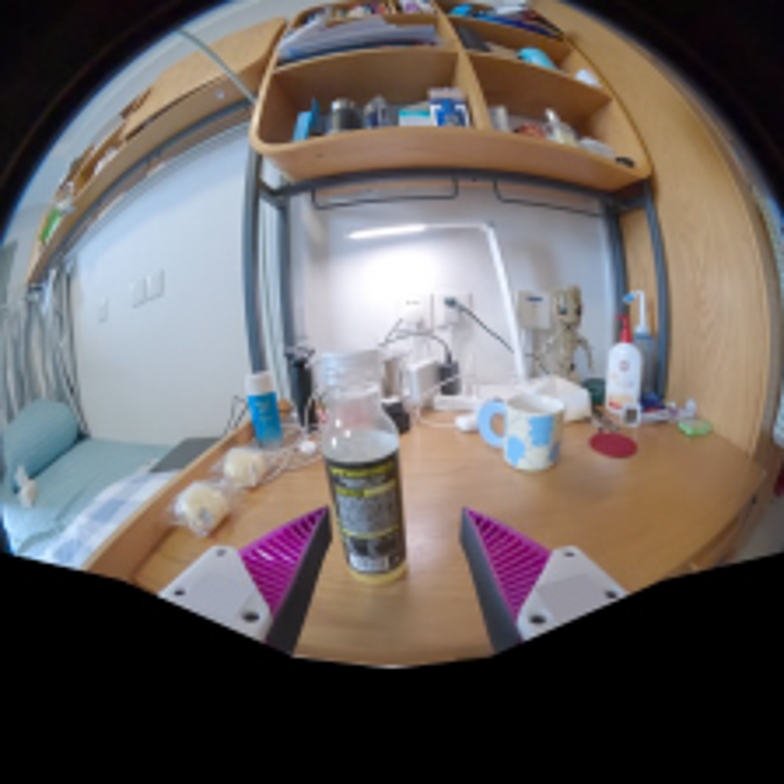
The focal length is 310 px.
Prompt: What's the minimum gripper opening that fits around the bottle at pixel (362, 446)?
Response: 0.044 m

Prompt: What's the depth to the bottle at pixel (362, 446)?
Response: 0.181 m

